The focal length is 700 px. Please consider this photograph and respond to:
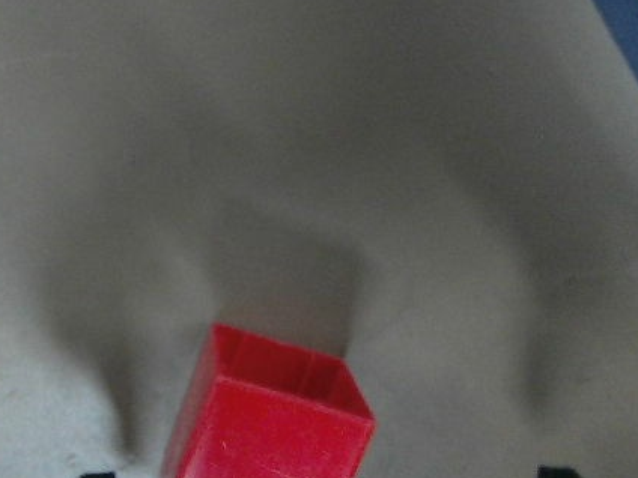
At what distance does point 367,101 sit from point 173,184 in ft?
0.14

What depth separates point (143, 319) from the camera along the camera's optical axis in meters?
0.15

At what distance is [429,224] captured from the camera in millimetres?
155

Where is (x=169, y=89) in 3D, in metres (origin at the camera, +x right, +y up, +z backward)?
(-0.030, 0.030, -0.139)

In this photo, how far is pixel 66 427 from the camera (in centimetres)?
15.1

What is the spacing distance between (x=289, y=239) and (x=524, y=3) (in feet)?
0.23

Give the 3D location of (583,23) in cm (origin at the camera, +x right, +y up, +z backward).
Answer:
(5.5, 4.5, -15.1)

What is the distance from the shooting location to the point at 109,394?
151 mm

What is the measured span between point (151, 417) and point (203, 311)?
2.7 centimetres

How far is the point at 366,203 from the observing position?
5.95 inches

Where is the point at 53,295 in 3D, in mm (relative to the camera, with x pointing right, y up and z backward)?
(-56, -12, -144)

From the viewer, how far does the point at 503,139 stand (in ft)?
0.50

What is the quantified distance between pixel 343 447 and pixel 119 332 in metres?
0.05

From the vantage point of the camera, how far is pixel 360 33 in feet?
0.47

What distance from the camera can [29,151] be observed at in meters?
0.14

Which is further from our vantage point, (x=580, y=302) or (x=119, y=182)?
(x=580, y=302)

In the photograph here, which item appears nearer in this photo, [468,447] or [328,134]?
[328,134]

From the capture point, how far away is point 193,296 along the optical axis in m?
0.15

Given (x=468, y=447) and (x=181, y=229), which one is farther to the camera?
(x=468, y=447)

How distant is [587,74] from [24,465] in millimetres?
149

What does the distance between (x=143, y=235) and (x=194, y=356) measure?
29mm
